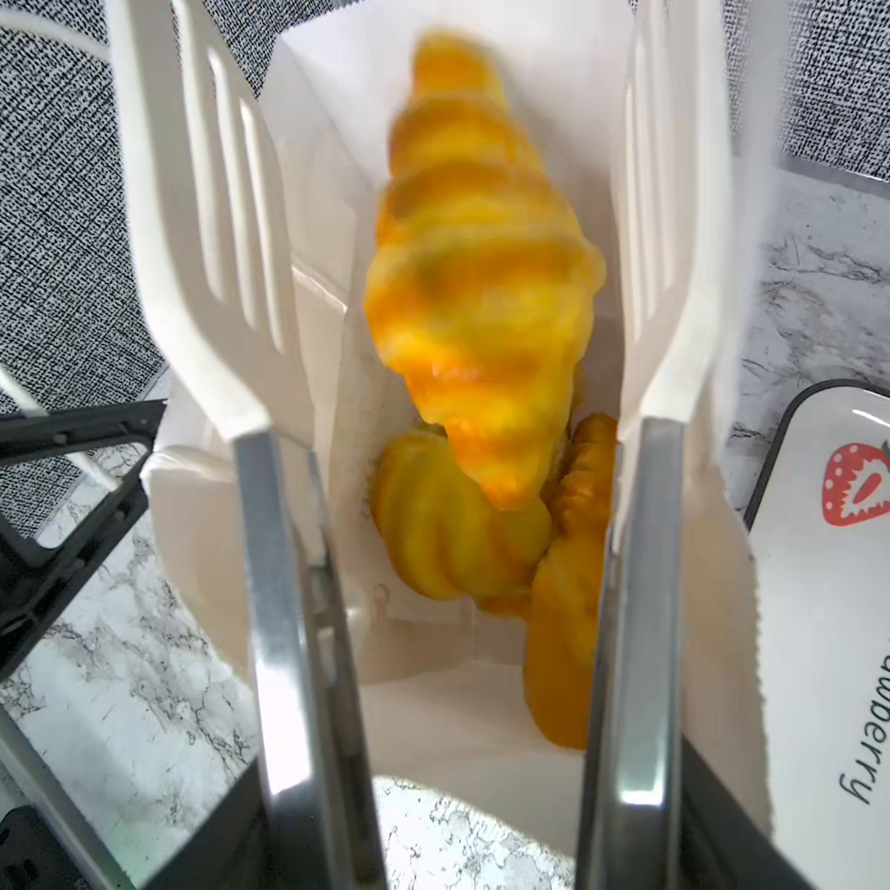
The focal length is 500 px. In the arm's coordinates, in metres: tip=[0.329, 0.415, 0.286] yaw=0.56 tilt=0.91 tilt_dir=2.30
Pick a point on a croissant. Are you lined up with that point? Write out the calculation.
Croissant: pixel (478, 284)
Going straight down, the gripper lands at: (557, 679)
Gap right in the image ≈ -0.003 m
Gap up in the image ≈ 0.108 m
Image right, in the arm's axes = (cos(yaw), sin(yaw)) = (cos(0.56), sin(0.56)) = (0.847, 0.531)
Image up, in the arm's axes = (-sin(yaw), cos(yaw)) = (-0.531, 0.847)
Move = gap right × image right + gap up × image up = -0.003 × (0.847, 0.531) + 0.108 × (-0.531, 0.847) = (-0.060, 0.090) m
New position = tip + move = (0.329, 0.415) + (-0.060, 0.090) = (0.269, 0.505) m
Distance to move = √((-0.060)² + 0.090²) = 0.108 m
Lined up (within 0.02 m)? 0.108 ≥ 0.02, so no
